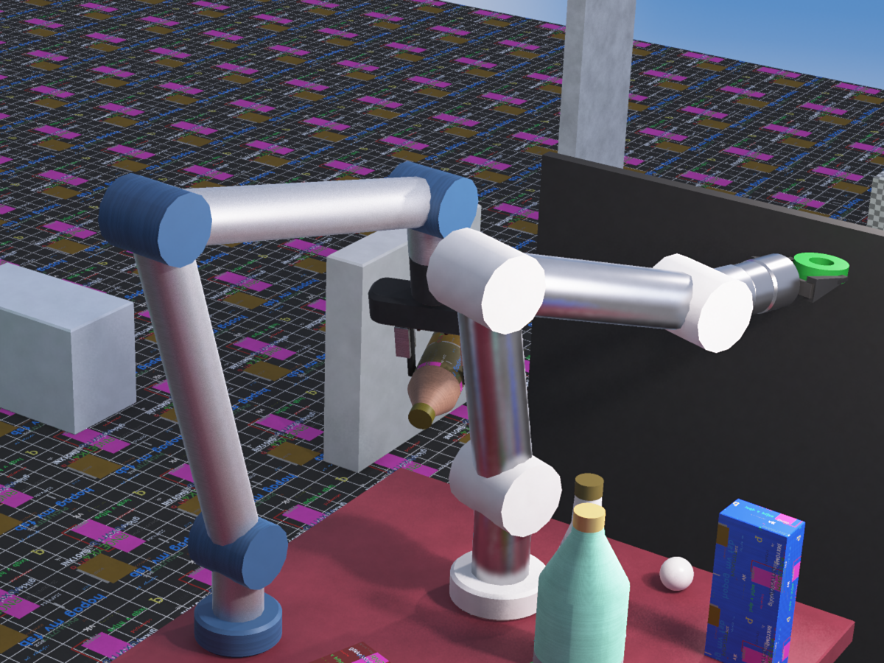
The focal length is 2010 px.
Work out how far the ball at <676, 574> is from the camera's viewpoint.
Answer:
Maybe 2.35m.
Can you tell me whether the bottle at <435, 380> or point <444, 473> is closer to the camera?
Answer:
The bottle at <435, 380>.
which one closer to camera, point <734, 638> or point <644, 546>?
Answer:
Point <734, 638> is closest.
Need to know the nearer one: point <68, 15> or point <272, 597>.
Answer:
Point <272, 597> is in front.
